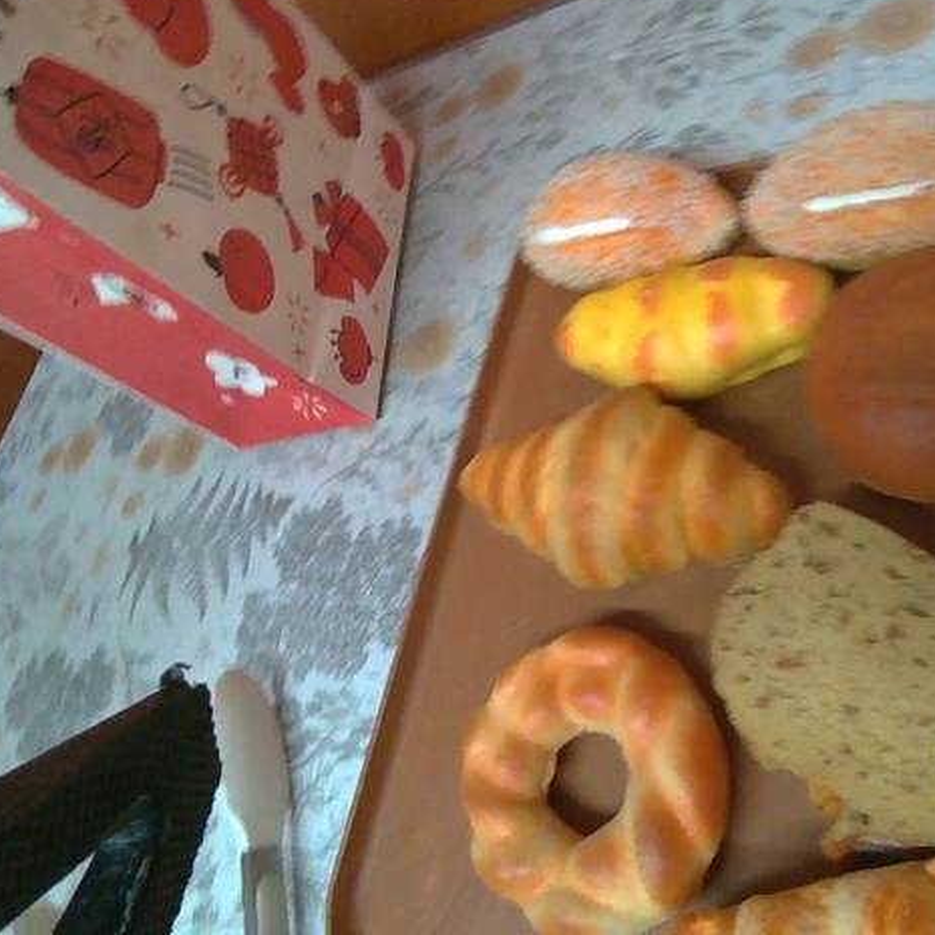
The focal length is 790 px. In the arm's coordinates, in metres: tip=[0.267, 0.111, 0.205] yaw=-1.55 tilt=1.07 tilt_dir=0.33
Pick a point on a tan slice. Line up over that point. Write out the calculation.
Tan slice: at (867, 654)
Spot straight below the gripper: (867, 825)
Error right in the picture ≈ 0.009 m
Error up in the picture ≈ 0.048 m
Picture right, in the arm's axes = (cos(yaw), sin(yaw)) = (cos(-1.55), sin(-1.55)) = (0.021, -1.000)
Picture up, in the arm's axes = (-sin(yaw), cos(yaw)) = (1.000, 0.021)
Move = error right * picture right + error up * picture up = 0.009 * (0.021, -1.000) + 0.048 * (1.000, 0.021) = (0.048, -0.008) m
Goal = tip + move = (0.267, 0.111) + (0.048, -0.008) = (0.315, 0.103) m
Length of the move = sqrt(0.048^2 + (-0.008)^2) = 0.049 m
Lined up before the move (within 0.02 m)? 0.049 >= 0.02, so no
